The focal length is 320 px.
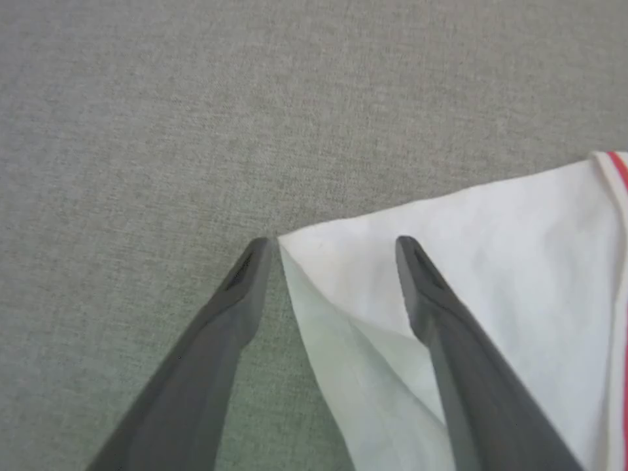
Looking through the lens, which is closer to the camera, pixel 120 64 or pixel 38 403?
pixel 38 403

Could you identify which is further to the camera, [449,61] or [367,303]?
[449,61]

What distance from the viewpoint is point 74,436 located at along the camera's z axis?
106 millimetres

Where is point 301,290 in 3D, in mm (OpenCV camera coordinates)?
(-4, 19, 112)

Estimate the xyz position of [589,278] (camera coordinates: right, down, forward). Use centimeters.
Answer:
(9.9, 1.6, 11.0)

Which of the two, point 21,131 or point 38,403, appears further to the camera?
point 21,131

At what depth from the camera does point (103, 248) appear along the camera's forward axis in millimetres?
119

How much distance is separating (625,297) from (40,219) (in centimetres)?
22.1

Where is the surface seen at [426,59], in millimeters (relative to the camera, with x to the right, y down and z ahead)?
(49, -77, 135)

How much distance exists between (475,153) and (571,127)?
0.145ft

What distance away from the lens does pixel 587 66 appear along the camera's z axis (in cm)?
13.2

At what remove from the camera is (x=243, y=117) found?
13.0 cm

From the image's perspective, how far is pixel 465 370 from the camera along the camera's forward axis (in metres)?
0.062

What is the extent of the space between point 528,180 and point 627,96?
0.068m

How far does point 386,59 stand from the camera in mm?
135

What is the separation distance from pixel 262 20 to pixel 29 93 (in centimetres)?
11.2

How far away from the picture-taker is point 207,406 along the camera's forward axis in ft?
0.205

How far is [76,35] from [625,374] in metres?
0.269

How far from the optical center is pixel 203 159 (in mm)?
126

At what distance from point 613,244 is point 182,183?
0.165m

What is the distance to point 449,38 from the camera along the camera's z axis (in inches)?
5.43
